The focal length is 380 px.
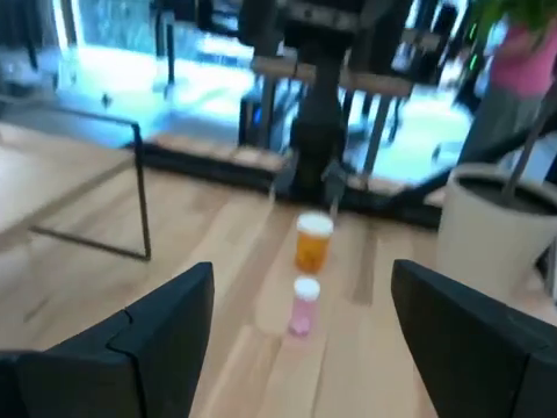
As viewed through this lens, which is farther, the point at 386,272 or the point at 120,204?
the point at 120,204

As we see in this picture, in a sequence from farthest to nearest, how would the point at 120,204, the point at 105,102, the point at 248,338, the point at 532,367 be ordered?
the point at 105,102 > the point at 120,204 > the point at 248,338 > the point at 532,367

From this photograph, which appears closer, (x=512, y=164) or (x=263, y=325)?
(x=263, y=325)

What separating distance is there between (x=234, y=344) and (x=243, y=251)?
16.0cm

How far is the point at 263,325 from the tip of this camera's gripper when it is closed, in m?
0.317

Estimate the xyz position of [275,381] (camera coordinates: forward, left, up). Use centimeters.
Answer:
(34.9, 0.3, -16.1)

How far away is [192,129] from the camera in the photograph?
311.6 cm

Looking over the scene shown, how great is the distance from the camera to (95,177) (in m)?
0.351

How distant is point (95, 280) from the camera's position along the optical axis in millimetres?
436

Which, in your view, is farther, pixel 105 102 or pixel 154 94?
pixel 154 94

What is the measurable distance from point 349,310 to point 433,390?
1.210 feet

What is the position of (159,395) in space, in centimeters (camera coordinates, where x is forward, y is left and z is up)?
(6.7, 2.2, -3.4)

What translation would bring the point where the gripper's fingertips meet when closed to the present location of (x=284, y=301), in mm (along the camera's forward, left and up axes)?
(334, 0, -89)

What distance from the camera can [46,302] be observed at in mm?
397

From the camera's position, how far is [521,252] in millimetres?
423

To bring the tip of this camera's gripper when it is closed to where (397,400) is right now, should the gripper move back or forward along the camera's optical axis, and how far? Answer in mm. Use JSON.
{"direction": "forward", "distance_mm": 238}

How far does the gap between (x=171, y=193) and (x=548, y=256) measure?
1.936ft

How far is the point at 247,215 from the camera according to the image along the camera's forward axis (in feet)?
1.986

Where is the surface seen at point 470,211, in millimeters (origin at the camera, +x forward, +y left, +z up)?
(429, -216, -3)

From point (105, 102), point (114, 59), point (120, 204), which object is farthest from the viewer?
point (114, 59)

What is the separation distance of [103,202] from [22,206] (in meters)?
0.306

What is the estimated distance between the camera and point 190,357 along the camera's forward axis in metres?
0.083

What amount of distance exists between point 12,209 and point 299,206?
1.431 ft

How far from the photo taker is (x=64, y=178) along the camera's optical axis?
33.9 cm

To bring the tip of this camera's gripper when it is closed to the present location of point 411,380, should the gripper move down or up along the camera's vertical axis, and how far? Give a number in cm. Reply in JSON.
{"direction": "down", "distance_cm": 14.8}

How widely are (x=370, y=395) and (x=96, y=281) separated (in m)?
0.324

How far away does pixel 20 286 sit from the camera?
414mm
